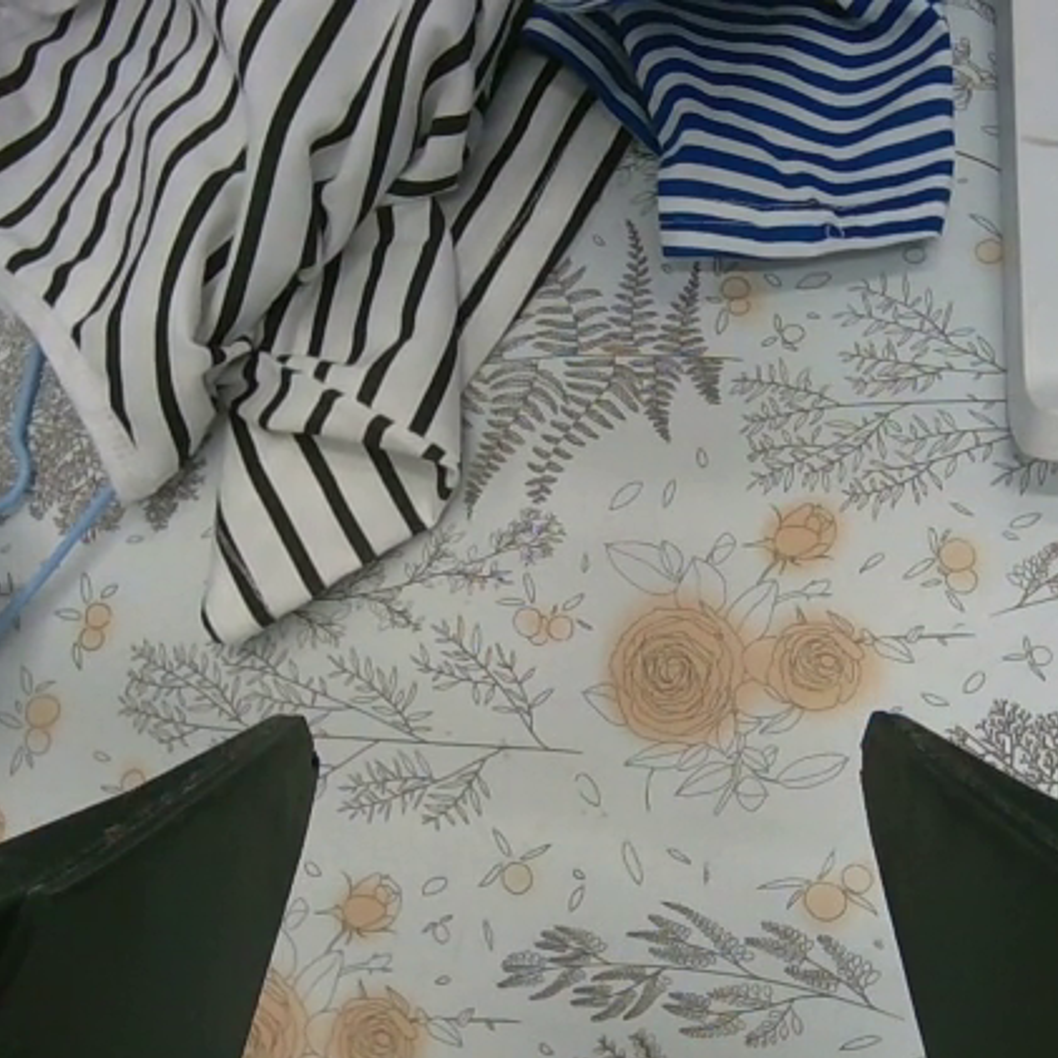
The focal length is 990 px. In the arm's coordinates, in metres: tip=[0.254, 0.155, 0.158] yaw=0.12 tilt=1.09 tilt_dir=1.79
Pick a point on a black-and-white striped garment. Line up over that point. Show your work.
Black-and-white striped garment: pixel (277, 214)
Spot straight below the gripper: (683, 782)
Gap right in the picture ~ -0.115 m
Gap up in the picture ~ 0.166 m
Picture right, in the arm's axes = (cos(yaw), sin(yaw)) = (cos(0.12), sin(0.12)) = (0.993, 0.120)
Picture up, in the arm's axes = (-sin(yaw), cos(yaw)) = (-0.120, 0.993)
Move = gap right * picture right + gap up * picture up = -0.115 * (0.993, 0.120) + 0.166 * (-0.120, 0.993) = (-0.134, 0.151) m
Target = tip + move = (0.254, 0.155) + (-0.134, 0.151) = (0.120, 0.306) m
Distance to move = sqrt((-0.134)**2 + 0.151**2) = 0.202 m
Lined up to begin with (within 0.02 m)? 0.202 >= 0.02, so no
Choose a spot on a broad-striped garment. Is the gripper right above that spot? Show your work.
Broad-striped garment: pixel (790, 114)
Spot straight below the gripper: (683, 782)
Gap right in the picture ~ 0.038 m
Gap up in the picture ~ 0.201 m
Picture right, in the arm's axes = (cos(yaw), sin(yaw)) = (cos(0.12), sin(0.12)) = (0.993, 0.120)
Picture up, in the arm's axes = (-sin(yaw), cos(yaw)) = (-0.120, 0.993)
Move = gap right * picture right + gap up * picture up = 0.038 * (0.993, 0.120) + 0.201 * (-0.120, 0.993) = (0.014, 0.204) m
Target = tip + move = (0.254, 0.155) + (0.014, 0.204) = (0.268, 0.359) m
Distance to move = sqrt(0.014**2 + 0.204**2) = 0.204 m
Lined up (within 0.02 m)? 0.204 >= 0.02, so no
